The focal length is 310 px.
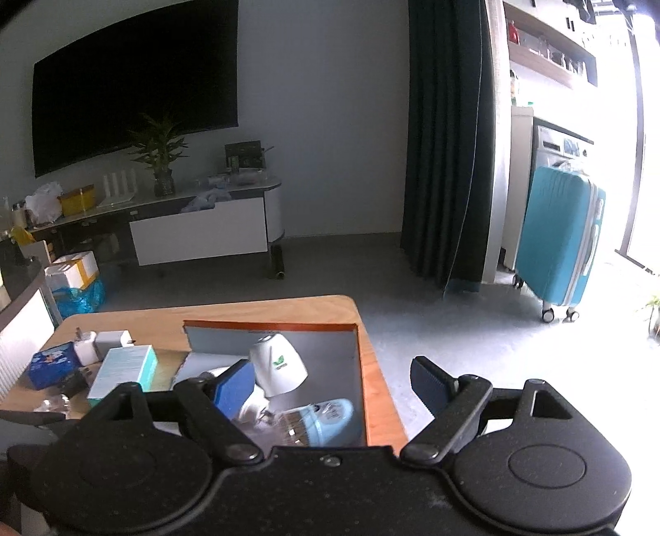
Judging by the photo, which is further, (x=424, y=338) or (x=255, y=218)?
(x=255, y=218)

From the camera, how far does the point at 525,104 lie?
1447mm

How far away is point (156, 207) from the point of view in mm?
1128

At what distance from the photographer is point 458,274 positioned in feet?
3.848

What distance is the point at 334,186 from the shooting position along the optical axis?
1.532 m

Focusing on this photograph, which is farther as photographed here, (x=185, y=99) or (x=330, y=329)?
(x=185, y=99)

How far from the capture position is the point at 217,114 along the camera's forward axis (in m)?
1.222

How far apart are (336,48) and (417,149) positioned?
661 mm

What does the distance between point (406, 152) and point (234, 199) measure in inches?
35.46

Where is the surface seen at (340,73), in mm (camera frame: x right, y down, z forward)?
(40, -1058, 1233)

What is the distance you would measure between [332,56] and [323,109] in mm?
294

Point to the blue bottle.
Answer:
(326, 421)

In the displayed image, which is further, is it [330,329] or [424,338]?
[424,338]

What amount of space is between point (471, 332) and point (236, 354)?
0.888 metres

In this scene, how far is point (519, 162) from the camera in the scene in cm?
120.6

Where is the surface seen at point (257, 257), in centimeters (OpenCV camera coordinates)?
(-38.9, -17.3, 156.1)

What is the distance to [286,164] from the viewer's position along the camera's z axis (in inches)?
56.68

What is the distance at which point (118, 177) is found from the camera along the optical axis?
125.3 cm
